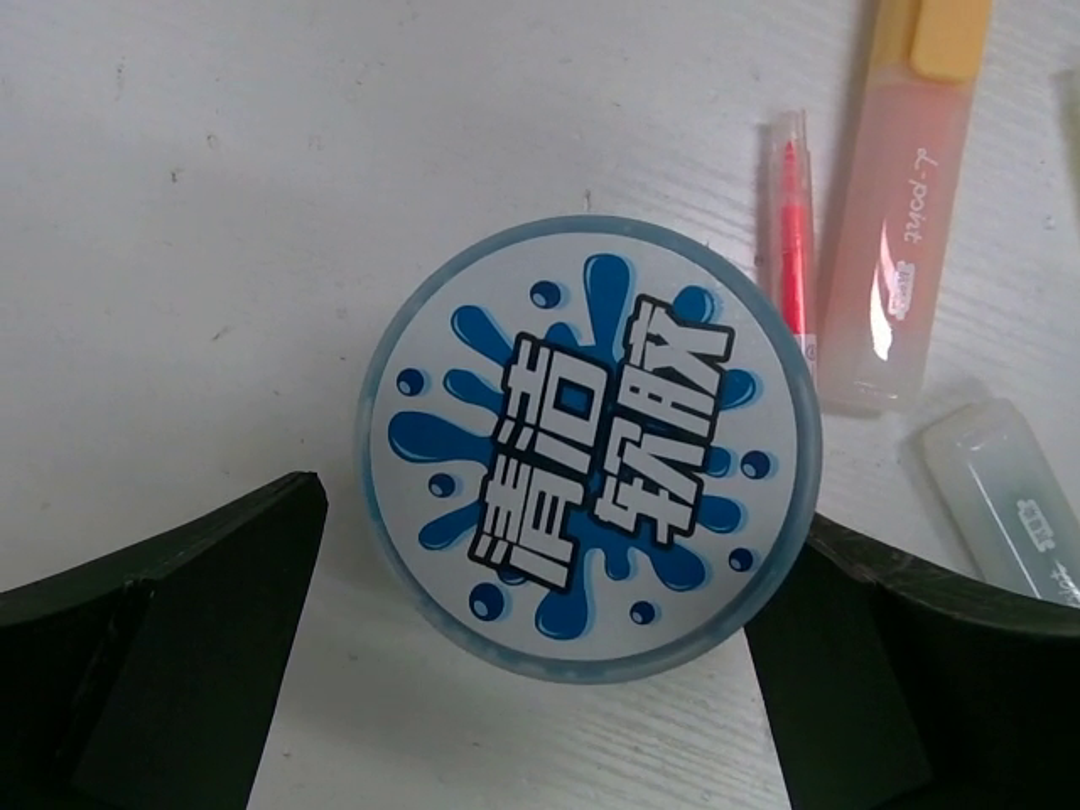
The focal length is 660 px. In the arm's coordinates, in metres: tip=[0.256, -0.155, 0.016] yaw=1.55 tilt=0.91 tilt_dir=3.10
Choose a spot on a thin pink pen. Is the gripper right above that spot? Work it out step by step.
Thin pink pen: pixel (790, 220)
Spot straight below the gripper: (518, 486)
Error right in the image ≈ 0.064 m
Error up in the image ≈ 0.061 m
Image right, in the arm's axes = (cos(yaw), sin(yaw)) = (cos(1.55), sin(1.55)) = (0.021, 1.000)
Image up, in the arm's axes = (-sin(yaw), cos(yaw)) = (-1.000, 0.021)
Move = error right · image right + error up · image up = 0.064 · (0.021, 1.000) + 0.061 · (-1.000, 0.021) = (-0.060, 0.065) m
Goal = tip + move = (0.256, -0.155) + (-0.060, 0.065) = (0.196, -0.090) m
Distance to move = √((-0.060)² + 0.065²) = 0.088 m
Lined up (within 0.02 m)? 0.088 ≥ 0.02, so no
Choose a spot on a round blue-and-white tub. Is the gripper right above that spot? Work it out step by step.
Round blue-and-white tub: pixel (591, 448)
Spot straight below the gripper: (518, 486)
Error right in the image ≈ 0.011 m
Error up in the image ≈ 0.010 m
Image right, in the arm's axes = (cos(yaw), sin(yaw)) = (cos(1.55), sin(1.55)) = (0.021, 1.000)
Image up, in the arm's axes = (-sin(yaw), cos(yaw)) = (-1.000, 0.021)
Move = error right · image right + error up · image up = 0.011 · (0.021, 1.000) + 0.010 · (-1.000, 0.021) = (-0.010, 0.011) m
Goal = tip + move = (0.256, -0.155) + (-0.010, 0.011) = (0.246, -0.144) m
Distance to move = √((-0.010)² + 0.011²) = 0.015 m
Lined up (within 0.02 m)? 0.015 < 0.02, so yes
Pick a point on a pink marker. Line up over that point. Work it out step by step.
Pink marker: pixel (903, 203)
Spot straight below the gripper: (518, 486)
Error right in the image ≈ 0.087 m
Error up in the image ≈ 0.063 m
Image right, in the arm's axes = (cos(yaw), sin(yaw)) = (cos(1.55), sin(1.55)) = (0.021, 1.000)
Image up, in the arm's axes = (-sin(yaw), cos(yaw)) = (-1.000, 0.021)
Move = error right · image right + error up · image up = 0.087 · (0.021, 1.000) + 0.063 · (-1.000, 0.021) = (-0.061, 0.088) m
Goal = tip + move = (0.256, -0.155) + (-0.061, 0.088) = (0.195, -0.067) m
Distance to move = √((-0.061)² + 0.088²) = 0.107 m
Lined up to begin with (within 0.02 m)? 0.107 ≥ 0.02, so no
